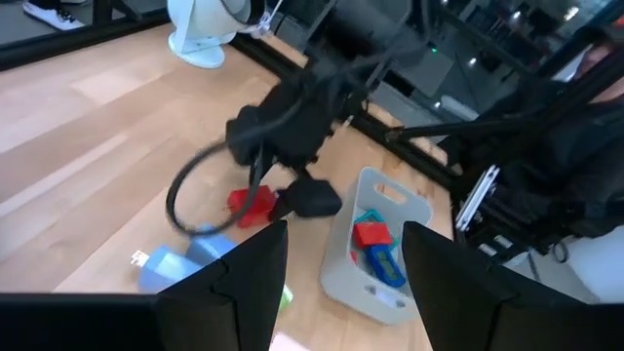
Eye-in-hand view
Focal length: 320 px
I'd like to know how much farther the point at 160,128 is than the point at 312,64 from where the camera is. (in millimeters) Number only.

164

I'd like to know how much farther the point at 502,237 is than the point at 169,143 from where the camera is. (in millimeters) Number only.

331

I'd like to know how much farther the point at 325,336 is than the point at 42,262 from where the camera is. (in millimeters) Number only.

91

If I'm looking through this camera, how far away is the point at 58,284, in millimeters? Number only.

281

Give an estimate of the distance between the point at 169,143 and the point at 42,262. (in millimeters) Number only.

205

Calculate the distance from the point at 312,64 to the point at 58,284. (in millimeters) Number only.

303

